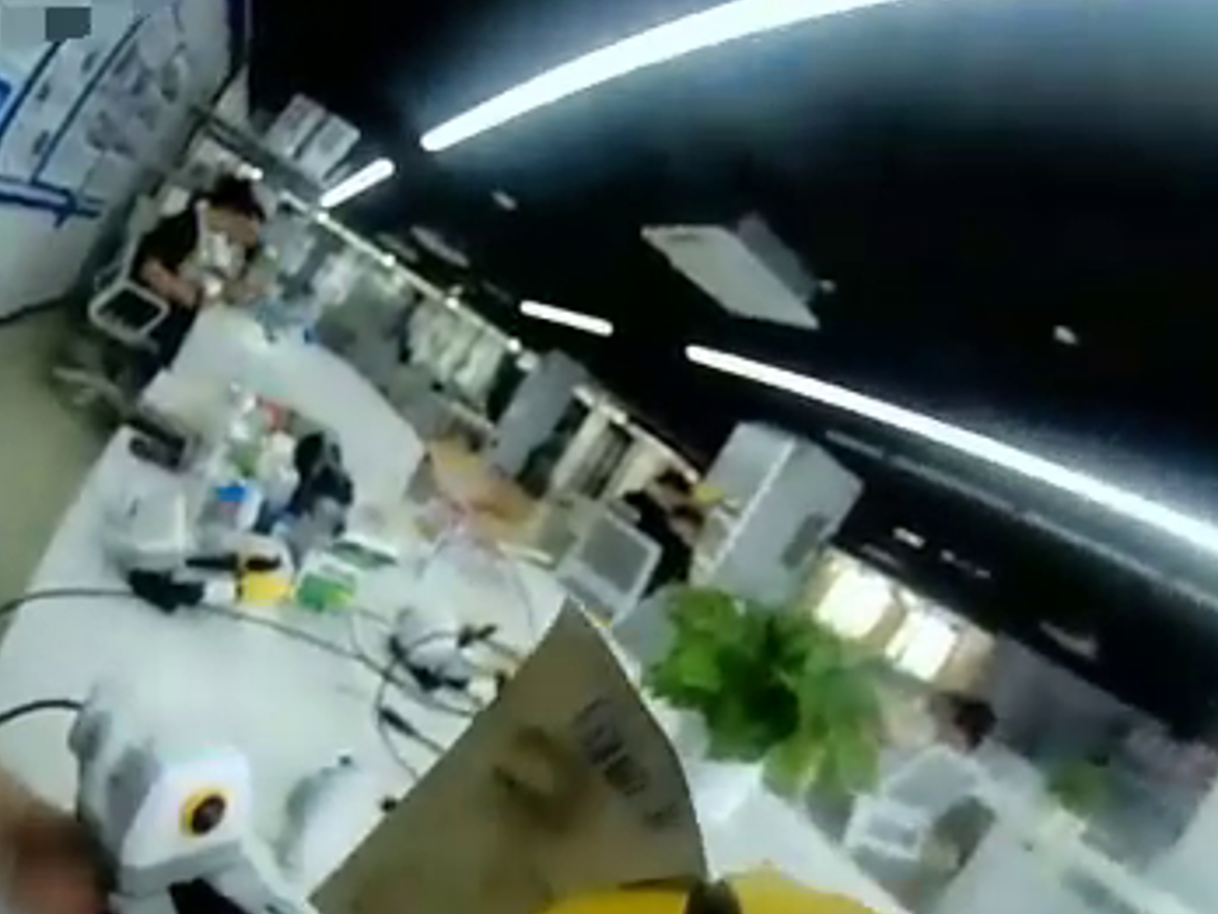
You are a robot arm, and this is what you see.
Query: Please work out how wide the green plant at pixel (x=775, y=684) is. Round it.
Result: 20 cm
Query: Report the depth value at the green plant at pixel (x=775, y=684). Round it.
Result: 93 cm
